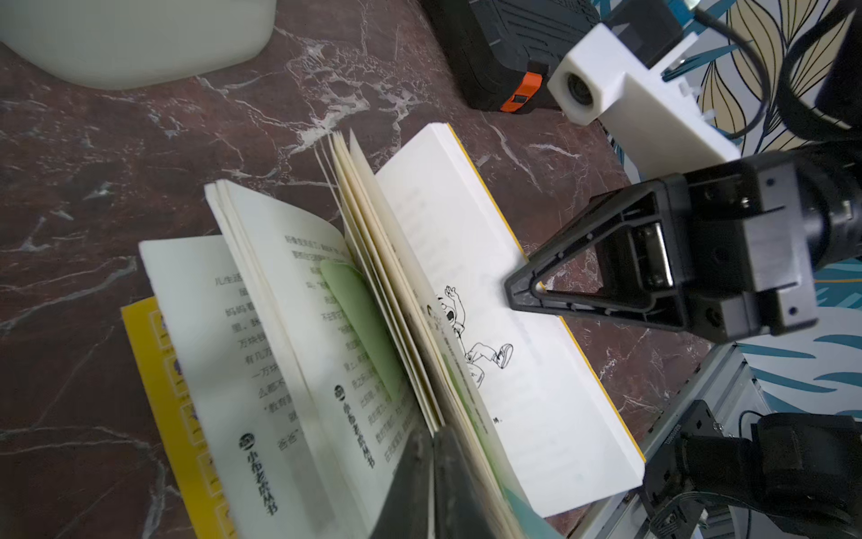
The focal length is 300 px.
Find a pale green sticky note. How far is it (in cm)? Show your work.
Pixel: (345, 281)
Endpoints: (334, 261), (401, 381)
Apparent span = sqrt((401 - 334)^2 + (381 - 261)^2) = 137 px
Real span: about 7.0 cm
Depth = focal length * real span / apparent span = 300 * 7.0 / 137 = 15.3 cm
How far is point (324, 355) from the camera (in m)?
0.124
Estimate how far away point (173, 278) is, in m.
0.117
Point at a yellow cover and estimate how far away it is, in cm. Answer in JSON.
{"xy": [199, 483], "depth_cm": 16.5}
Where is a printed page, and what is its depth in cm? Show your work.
Pixel: (576, 459)
Endpoints: (418, 133), (595, 499)
Apparent span = sqrt((595 - 418)^2 + (499 - 133)^2) = 407 px
Real span: about 21.1 cm
Depth = focal length * real span / apparent span = 300 * 21.1 / 407 = 15.6 cm
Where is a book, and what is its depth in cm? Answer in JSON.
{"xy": [354, 337], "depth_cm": 14.9}
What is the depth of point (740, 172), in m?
0.115
